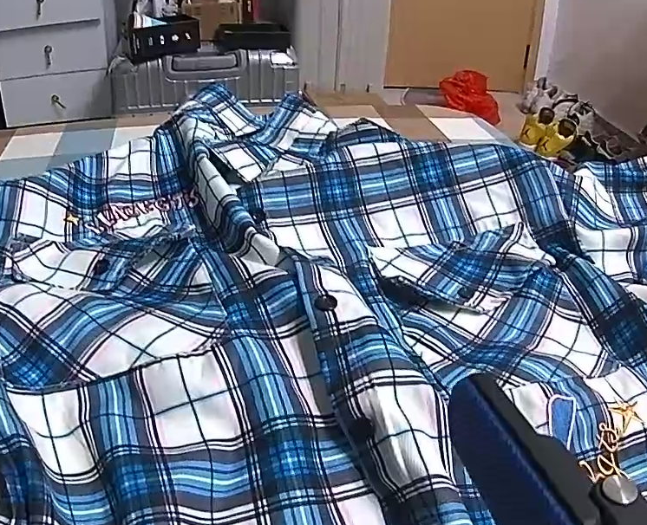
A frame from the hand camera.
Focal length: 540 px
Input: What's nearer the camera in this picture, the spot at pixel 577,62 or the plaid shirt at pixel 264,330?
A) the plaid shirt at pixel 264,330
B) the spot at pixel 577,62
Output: A
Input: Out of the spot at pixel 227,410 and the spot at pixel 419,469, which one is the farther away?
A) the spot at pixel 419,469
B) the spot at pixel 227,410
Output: B
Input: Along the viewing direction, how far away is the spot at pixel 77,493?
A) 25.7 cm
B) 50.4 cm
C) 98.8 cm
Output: A
